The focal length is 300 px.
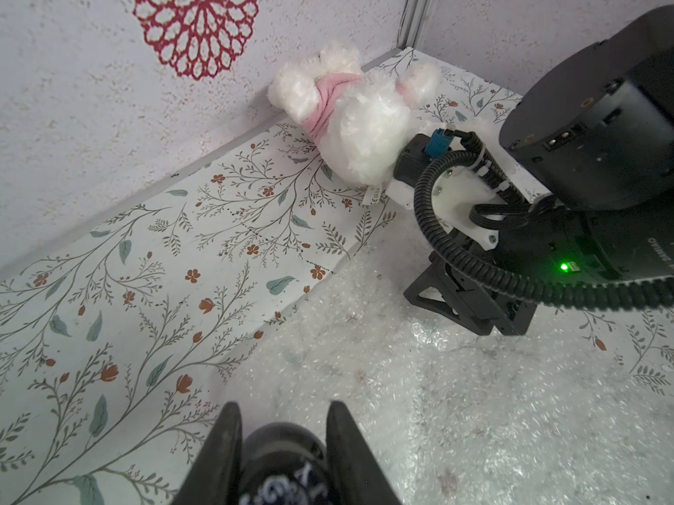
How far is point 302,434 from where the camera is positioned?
0.256ft

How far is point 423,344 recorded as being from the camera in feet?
0.984

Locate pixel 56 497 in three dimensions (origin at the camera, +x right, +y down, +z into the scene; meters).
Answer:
(-0.217, 0.180, 0.203)

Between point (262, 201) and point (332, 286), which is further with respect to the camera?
point (262, 201)

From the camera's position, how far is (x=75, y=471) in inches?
8.35

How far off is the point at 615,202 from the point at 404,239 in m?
0.198

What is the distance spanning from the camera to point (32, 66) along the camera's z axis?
9.13 inches

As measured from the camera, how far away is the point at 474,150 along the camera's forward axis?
0.814ft

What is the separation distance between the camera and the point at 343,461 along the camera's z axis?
0.222ft

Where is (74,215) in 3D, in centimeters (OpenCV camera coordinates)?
(-33.2, -4.4, 33.1)

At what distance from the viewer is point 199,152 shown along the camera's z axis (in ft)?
1.386

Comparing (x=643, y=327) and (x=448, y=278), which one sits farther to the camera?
(x=643, y=327)

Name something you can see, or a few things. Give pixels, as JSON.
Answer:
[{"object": "small dark purple glass bottle", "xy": [284, 463]}]

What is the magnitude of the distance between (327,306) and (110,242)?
0.267 m

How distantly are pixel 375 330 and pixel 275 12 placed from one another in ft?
1.343

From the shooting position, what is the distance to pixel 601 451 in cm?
27.5

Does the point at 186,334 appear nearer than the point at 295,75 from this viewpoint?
Yes

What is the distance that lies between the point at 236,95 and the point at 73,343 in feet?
1.178
